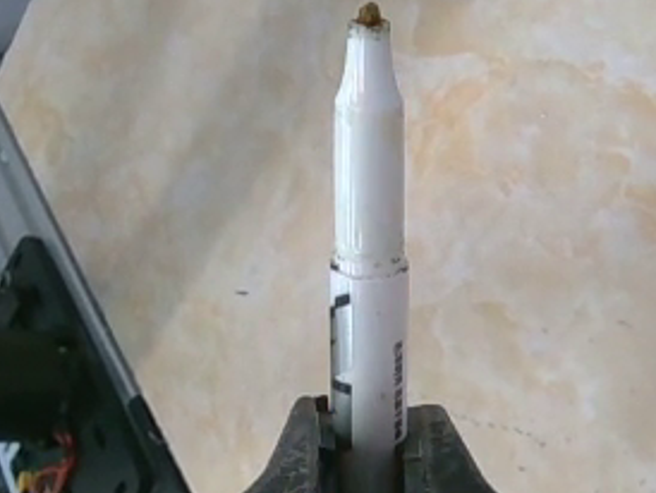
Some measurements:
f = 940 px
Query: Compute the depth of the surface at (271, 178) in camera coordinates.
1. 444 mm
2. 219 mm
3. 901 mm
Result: 1
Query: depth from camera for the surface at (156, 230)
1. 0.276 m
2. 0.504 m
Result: 2
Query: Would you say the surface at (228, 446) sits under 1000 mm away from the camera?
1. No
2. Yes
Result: 2
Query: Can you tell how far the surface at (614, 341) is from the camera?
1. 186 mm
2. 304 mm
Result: 2
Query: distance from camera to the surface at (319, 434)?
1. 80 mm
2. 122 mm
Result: 2
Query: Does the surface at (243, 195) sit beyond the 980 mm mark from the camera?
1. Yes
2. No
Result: 2
